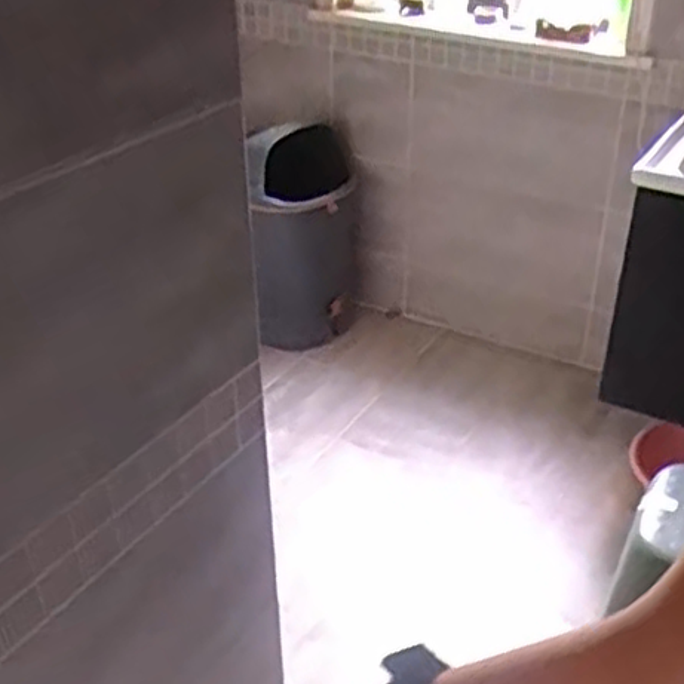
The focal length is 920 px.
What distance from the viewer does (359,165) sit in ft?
8.215

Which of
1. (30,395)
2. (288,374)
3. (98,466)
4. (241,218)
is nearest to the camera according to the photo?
(30,395)

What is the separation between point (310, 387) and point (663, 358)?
3.323 ft

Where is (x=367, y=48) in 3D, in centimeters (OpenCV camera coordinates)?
(6.6, -72.6, 232.7)

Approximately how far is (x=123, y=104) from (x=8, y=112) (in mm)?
136

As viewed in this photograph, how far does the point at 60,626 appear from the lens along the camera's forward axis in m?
0.917

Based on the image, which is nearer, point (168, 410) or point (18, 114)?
point (18, 114)

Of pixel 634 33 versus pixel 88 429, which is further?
pixel 634 33

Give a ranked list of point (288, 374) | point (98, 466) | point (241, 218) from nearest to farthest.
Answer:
1. point (98, 466)
2. point (241, 218)
3. point (288, 374)

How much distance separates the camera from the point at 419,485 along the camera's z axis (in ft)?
7.455

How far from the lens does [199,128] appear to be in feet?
2.791

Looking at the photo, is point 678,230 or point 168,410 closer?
point 168,410

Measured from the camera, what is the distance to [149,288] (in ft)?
2.999

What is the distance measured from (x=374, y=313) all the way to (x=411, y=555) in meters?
0.797

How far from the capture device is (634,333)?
184.4 cm

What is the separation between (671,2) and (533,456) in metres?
1.109

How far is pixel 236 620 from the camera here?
3.798 feet

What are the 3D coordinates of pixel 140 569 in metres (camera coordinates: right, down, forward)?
(-0.211, 0.239, 0.971)

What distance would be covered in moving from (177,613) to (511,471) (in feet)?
4.474

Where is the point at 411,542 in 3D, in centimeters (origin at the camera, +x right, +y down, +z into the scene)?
(17.2, 49.4, 222.8)

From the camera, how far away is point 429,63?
2.344 m

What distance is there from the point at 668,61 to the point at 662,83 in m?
0.054

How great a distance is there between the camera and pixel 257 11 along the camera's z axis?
92.00 inches
